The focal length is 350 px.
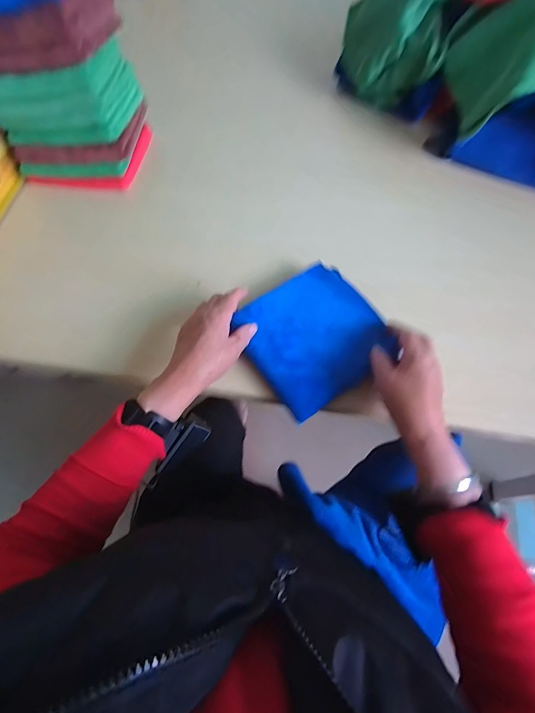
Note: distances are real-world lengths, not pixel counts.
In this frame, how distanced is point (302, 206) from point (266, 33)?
898 millimetres

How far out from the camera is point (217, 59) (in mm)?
1206

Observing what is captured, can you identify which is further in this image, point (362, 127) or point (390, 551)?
point (362, 127)

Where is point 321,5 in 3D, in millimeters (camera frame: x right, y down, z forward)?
(174, -1133, 1143)

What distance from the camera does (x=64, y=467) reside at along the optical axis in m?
0.346

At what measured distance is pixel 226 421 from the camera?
0.755 m

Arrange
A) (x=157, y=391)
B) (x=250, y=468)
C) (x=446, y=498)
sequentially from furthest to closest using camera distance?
1. (x=250, y=468)
2. (x=157, y=391)
3. (x=446, y=498)

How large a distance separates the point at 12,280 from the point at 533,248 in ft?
2.885

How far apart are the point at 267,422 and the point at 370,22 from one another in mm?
1026

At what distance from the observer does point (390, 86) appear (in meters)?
0.657

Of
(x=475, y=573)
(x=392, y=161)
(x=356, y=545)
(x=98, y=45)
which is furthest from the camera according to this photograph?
(x=392, y=161)

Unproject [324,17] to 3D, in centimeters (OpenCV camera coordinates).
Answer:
(18.7, -111.1, 116.1)

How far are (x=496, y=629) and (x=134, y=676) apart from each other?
0.261 meters

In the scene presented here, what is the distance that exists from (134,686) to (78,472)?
244 mm

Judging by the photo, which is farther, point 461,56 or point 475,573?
point 461,56

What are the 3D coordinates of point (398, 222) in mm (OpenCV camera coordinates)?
(271, -276, 733)

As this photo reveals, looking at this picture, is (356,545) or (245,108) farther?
(245,108)

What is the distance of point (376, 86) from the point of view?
2.180 feet

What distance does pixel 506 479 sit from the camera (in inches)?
42.47

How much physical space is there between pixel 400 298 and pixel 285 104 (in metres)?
1.016

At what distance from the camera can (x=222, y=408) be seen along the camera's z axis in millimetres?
761

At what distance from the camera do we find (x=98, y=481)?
0.358 metres

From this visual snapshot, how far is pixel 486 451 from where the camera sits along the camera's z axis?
1135 mm
